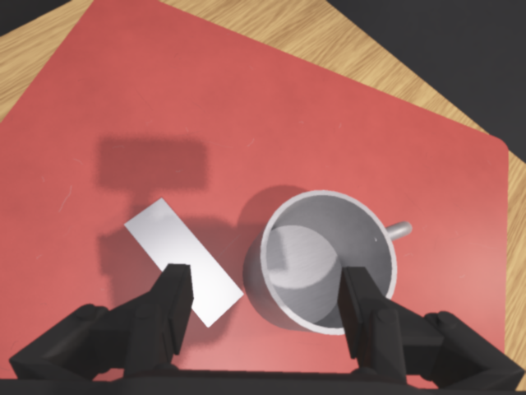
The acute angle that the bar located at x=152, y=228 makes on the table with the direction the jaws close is 46 deg.
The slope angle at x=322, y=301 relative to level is 0 deg.
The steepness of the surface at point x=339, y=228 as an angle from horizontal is 90 deg.
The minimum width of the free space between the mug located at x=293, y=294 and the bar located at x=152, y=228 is 0.4 cm.
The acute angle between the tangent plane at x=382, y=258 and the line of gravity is 0 deg.
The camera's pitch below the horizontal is 67 deg.
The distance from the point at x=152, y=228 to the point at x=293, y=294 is 11.4 cm.
